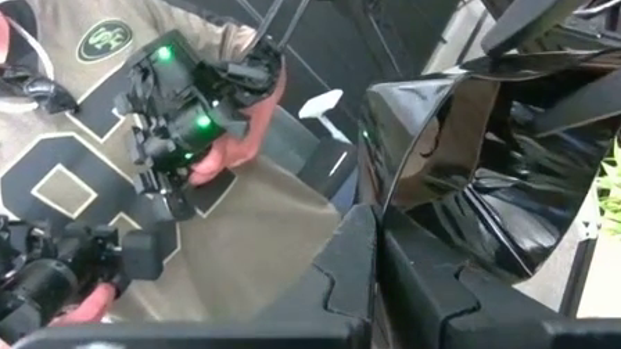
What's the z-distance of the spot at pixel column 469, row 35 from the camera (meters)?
3.168m

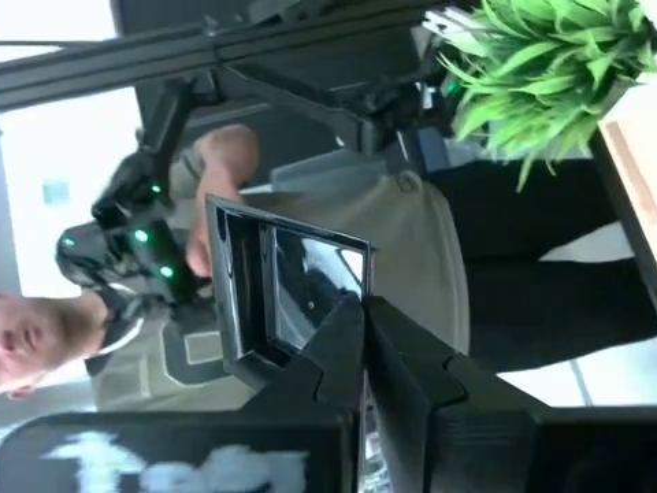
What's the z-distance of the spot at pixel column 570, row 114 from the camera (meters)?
0.235m

